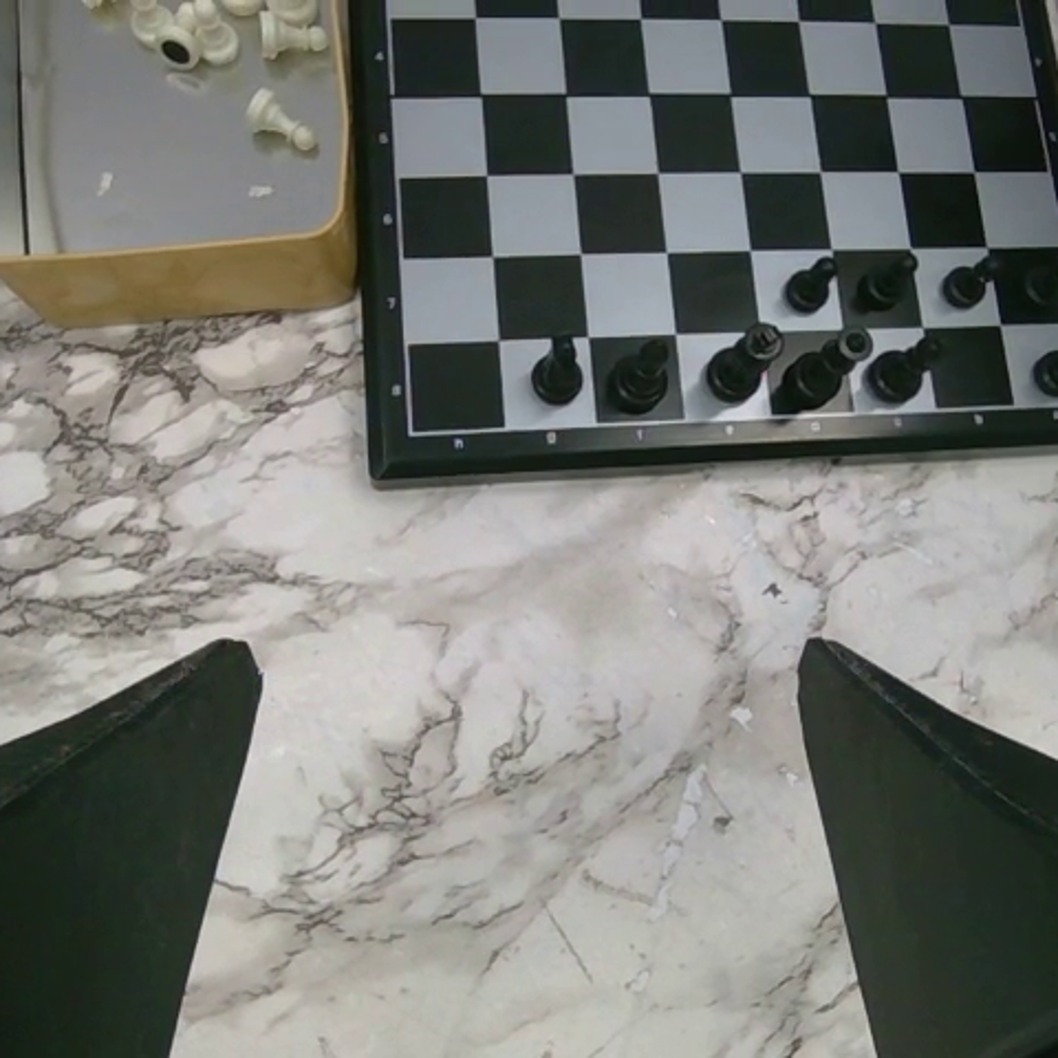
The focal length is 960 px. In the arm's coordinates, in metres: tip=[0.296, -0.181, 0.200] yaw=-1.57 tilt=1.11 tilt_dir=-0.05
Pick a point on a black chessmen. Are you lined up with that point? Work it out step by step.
Black chessmen: at (735, 373)
Going straight down, the gripper lands at: (487, 719)
Gap right in the picture: about 0.082 m
Gap up in the picture: about 0.116 m
Picture right, in the arm's axes = (cos(yaw), sin(yaw)) = (cos(-1.57), sin(-1.57)) = (0.001, -1.000)
Picture up, in the arm's axes = (-sin(yaw), cos(yaw)) = (1.000, 0.001)
Move = gap right * picture right + gap up * picture up = 0.082 * (0.001, -1.000) + 0.116 * (1.000, 0.001) = (0.116, -0.082) m
New position = tip + move = (0.296, -0.181) + (0.116, -0.082) = (0.412, -0.263) m
Distance to move = sqrt(0.116^2 + (-0.082)^2) = 0.142 m
Lined up (within 0.02 m)? 0.142 >= 0.02, so no
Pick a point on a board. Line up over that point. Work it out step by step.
Board: at (622, 153)
Going straight down, the gripper lands at: (487, 719)
Gap right in the picture: about 0.045 m
Gap up in the picture: about 0.204 m
Picture right, in the arm's axes = (cos(yaw), sin(yaw)) = (cos(-1.57), sin(-1.57)) = (0.001, -1.000)
Picture up, in the arm's axes = (-sin(yaw), cos(yaw)) = (1.000, 0.001)
Move = gap right * picture right + gap up * picture up = 0.045 * (0.001, -1.000) + 0.204 * (1.000, 0.001) = (0.204, -0.045) m
New position = tip + move = (0.296, -0.181) + (0.204, -0.045) = (0.500, -0.226) m
Distance to move = sqrt(0.204^2 + (-0.045)^2) = 0.209 m
Lined up before the move (within 0.02 m)? 0.209 >= 0.02, so no
